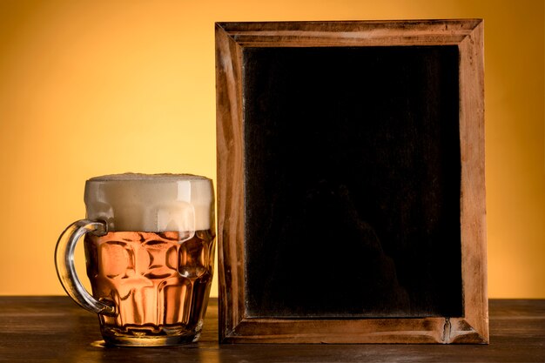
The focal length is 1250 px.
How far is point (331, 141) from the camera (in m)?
0.98
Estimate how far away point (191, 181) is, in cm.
97.5
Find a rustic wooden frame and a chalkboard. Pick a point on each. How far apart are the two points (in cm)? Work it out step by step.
Rustic wooden frame: pixel (236, 181), depth ≈ 97.5 cm
Chalkboard: pixel (352, 181), depth ≈ 97.5 cm
Offset in the image plane ≈ 9.0 cm
Depth offset = 97.5 - 97.5 = 0.0 cm
Distance = √(offset in the image plane² + depth offset²) = √(9.0² + 0.0²) = 9.0 cm
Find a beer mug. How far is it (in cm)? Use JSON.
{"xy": [144, 257], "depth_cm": 95.5}
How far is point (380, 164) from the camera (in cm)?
97.6
